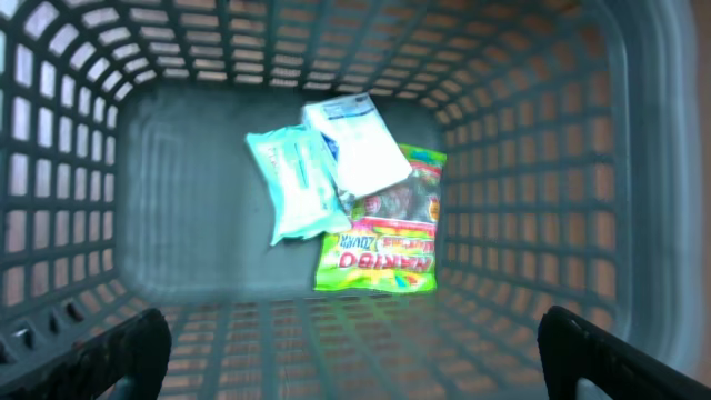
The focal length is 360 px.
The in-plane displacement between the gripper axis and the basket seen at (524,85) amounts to 0.150 metres to the right and 0.024 metres up.
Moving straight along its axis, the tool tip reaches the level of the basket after 0.263 metres.
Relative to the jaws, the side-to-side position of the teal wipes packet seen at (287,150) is 0.074 metres to the left.
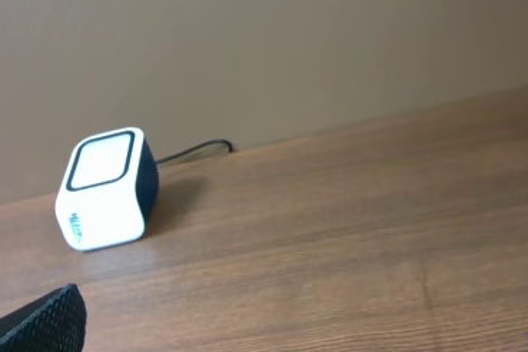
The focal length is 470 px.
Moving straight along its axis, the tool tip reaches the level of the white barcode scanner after 0.346 metres.
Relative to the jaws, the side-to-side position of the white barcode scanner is 0.209 metres to the left.
